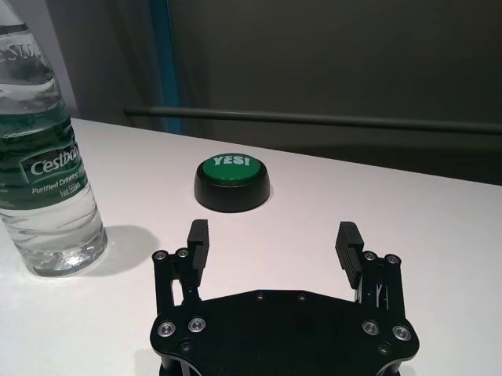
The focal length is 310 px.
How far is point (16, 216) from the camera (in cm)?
21.4
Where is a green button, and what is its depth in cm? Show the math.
Position in the image: (225, 168)
Edges: (203, 169), (259, 169)
Span in the image = 259 - 203 = 56 px
Real span ≈ 6.0 cm
Distance = focal length · real span / span in the image = 310 · 6.0 / 56 = 33.2 cm
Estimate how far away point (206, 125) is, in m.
0.850
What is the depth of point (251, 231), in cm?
30.1
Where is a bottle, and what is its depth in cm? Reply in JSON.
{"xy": [49, 215], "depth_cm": 22.0}
